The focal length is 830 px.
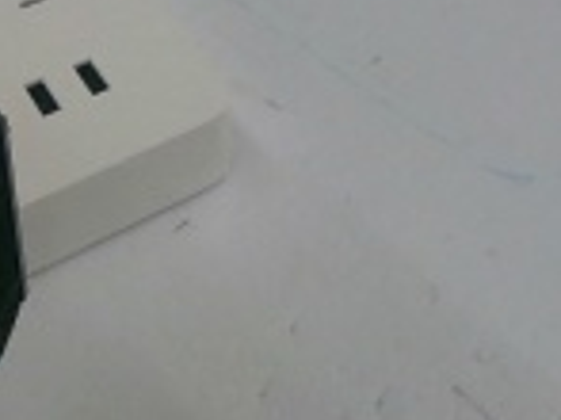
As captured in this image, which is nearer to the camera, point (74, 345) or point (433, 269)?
point (74, 345)

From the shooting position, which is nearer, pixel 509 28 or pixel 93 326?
pixel 93 326

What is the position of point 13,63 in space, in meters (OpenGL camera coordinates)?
(-0.071, 0.039, -0.218)

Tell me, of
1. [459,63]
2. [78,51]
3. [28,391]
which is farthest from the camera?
[459,63]

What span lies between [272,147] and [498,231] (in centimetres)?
6.9

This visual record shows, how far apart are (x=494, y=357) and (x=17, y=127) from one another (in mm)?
134

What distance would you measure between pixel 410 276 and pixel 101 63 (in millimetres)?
100

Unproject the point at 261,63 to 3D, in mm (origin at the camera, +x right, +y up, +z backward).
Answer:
(-6, 47, -265)

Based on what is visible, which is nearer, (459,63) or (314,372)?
(314,372)

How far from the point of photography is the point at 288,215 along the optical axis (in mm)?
232

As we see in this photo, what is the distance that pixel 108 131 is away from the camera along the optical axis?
20.6 cm

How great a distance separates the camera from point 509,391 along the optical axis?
0.682 ft

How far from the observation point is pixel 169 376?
0.666 feet

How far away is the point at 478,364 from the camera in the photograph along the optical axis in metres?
0.21

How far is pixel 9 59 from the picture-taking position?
218 mm

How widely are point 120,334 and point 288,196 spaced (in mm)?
62

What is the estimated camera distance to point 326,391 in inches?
8.03

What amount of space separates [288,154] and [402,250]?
0.04 m

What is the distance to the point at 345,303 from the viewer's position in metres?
0.22

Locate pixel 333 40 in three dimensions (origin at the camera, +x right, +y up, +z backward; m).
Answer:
(0.017, 0.056, -0.273)

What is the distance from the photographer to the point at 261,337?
211mm

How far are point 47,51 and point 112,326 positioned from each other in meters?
0.08

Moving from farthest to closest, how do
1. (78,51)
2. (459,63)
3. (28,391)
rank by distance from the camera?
(459,63) > (78,51) > (28,391)
